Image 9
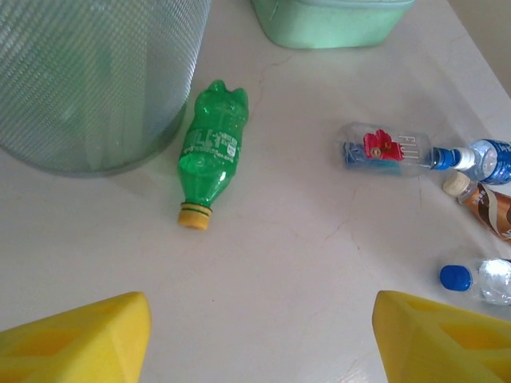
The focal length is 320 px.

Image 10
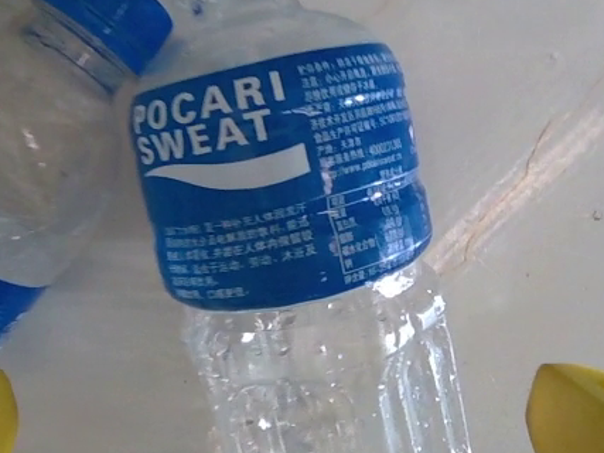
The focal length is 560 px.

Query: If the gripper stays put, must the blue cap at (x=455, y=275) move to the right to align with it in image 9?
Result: no
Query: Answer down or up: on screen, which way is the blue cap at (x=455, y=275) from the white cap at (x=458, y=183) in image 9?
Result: down
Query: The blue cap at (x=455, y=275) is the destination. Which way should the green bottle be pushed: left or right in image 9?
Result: right
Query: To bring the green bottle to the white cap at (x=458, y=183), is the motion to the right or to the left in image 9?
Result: right
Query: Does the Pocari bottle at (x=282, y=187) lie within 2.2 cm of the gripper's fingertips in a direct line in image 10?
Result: no
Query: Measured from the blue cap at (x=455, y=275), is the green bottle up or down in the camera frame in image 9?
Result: up
